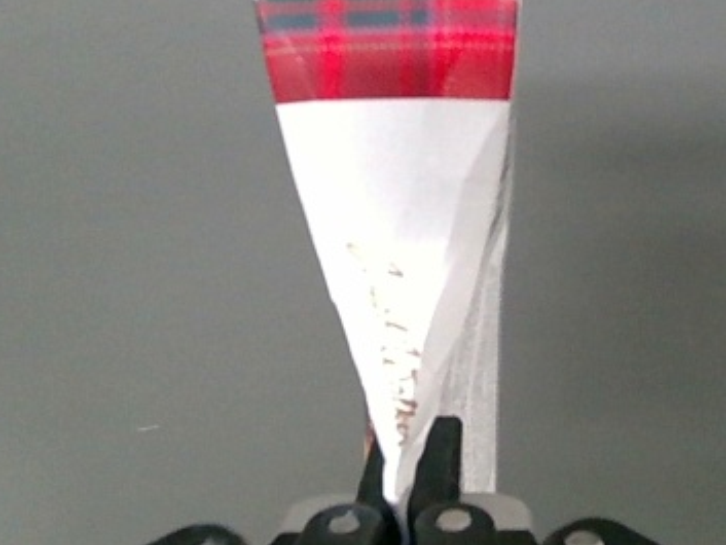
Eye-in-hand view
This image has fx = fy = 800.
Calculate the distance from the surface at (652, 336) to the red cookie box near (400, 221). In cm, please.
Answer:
50 centimetres
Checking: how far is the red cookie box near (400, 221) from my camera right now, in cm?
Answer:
14 centimetres
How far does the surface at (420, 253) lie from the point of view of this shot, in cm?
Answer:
14 centimetres
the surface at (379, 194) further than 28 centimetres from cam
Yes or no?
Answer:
no
